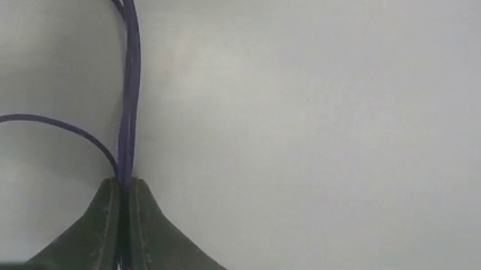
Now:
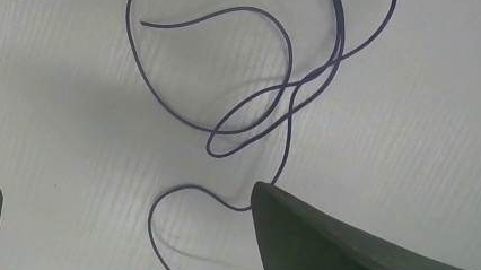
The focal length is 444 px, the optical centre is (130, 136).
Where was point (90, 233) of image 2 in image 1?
out of view
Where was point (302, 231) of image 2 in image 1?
on the gripper
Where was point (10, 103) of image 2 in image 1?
out of view
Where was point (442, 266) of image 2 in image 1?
on the gripper
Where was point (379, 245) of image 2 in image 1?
on the gripper
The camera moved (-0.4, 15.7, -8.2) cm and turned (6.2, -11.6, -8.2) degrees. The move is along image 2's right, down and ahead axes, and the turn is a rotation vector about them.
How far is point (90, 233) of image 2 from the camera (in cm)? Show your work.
Same point in image 1: out of view, so can't triangulate
Depth by eye ~ 27.3 cm
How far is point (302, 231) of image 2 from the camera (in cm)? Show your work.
Same point in image 1: it moves with the camera, so can't triangulate
Depth by eye ~ 10.7 cm
